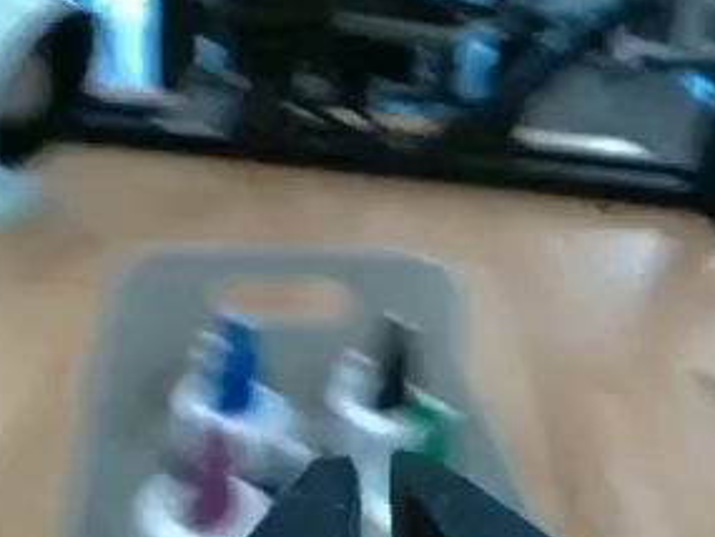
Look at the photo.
Pick the farther one: the point at (555, 505) or the point at (259, 445).
Options: the point at (555, 505) | the point at (259, 445)
the point at (555, 505)
Which is the more faraway one, the point at (430, 272) or the point at (585, 257)?
Options: the point at (430, 272) | the point at (585, 257)
the point at (585, 257)
Not the pixel distance, the real one: how far is the point at (555, 505) from the point at (26, 390)?
Options: 24.3 centimeters | 47.0 centimeters | 6.5 centimeters | 12.5 centimeters
24.3 centimeters
Roughly how far is the point at (693, 452) from the point at (535, 503) in the actual scene?
Options: 20.7 centimeters | 9.7 centimeters
9.7 centimeters
From where this photo was taken, how far away is the point at (693, 452)?
Options: 64.3 centimeters | 39.1 centimeters
39.1 centimeters
